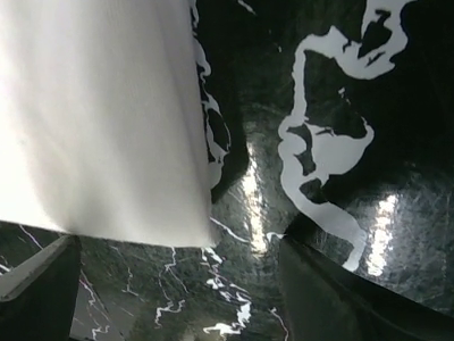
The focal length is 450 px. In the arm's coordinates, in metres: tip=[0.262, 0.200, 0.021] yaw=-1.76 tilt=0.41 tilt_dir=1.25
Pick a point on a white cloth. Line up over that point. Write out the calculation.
White cloth: pixel (6, 71)
Spot straight below the gripper: (178, 247)
Gap right in the picture ≈ -0.045 m
Gap up in the picture ≈ 0.060 m
Picture right, in the arm's axes = (cos(yaw), sin(yaw)) = (cos(-1.76), sin(-1.76)) = (-0.188, -0.982)
Picture up, in the arm's axes = (-sin(yaw), cos(yaw)) = (0.982, -0.188)
Move = gap right × picture right + gap up × picture up = -0.045 × (-0.188, -0.982) + 0.060 × (0.982, -0.188) = (0.067, 0.033) m
Goal = tip + move = (0.262, 0.200) + (0.067, 0.033) = (0.329, 0.233) m
Length of the move = √(0.067² + 0.033²) = 0.075 m
Lined up before the move (within 0.02 m)? 0.075 ≥ 0.02, so no
